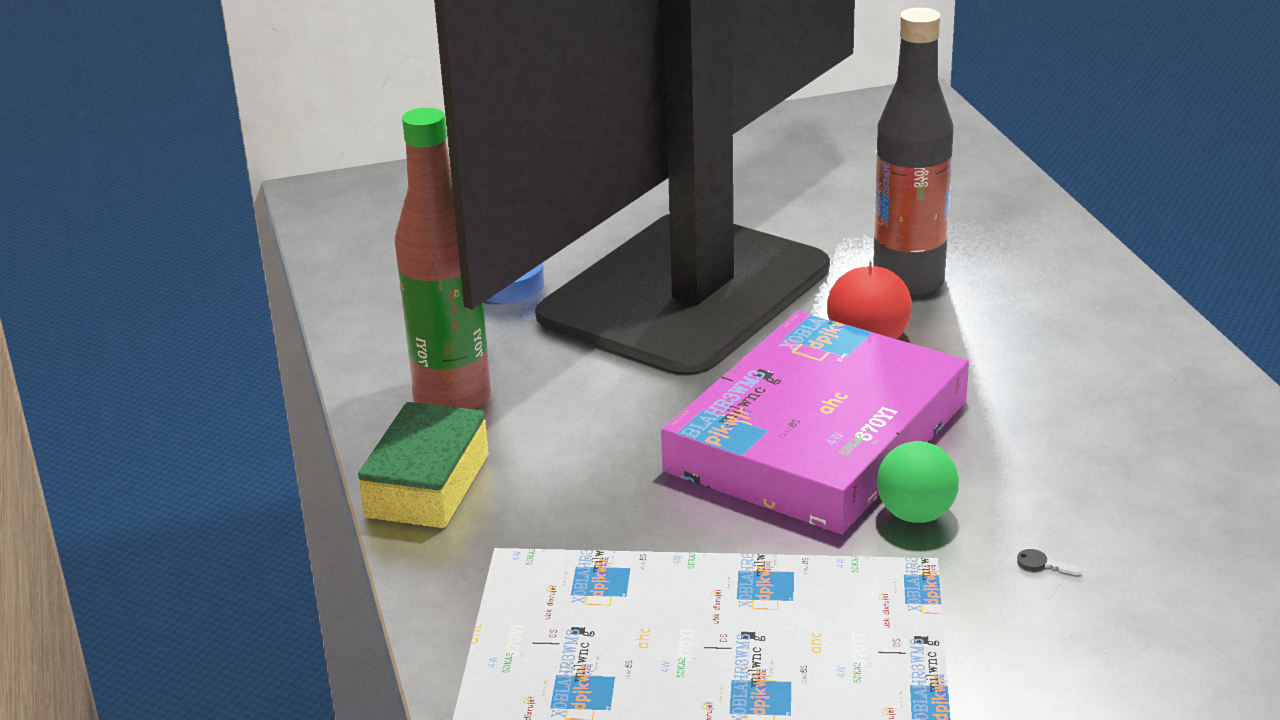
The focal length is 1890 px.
the key located at (1041, 562) depth (from camera) = 4.1ft
more distant: the ball located at (918, 482) or the bottle located at (914, 162) = the bottle
the monitor located at (612, 133) camera range = 4.6ft
camera range to the surface at (1142, 531) = 4.2ft
distance from the key located at (1041, 562) to the ball located at (918, 482) = 0.3ft
the surface at (1129, 505) observed depth = 4.3ft
lens-to-surface at (738, 113) distance = 5.1ft
dist the bottle located at (914, 162) to the monitor located at (612, 133) = 0.8ft
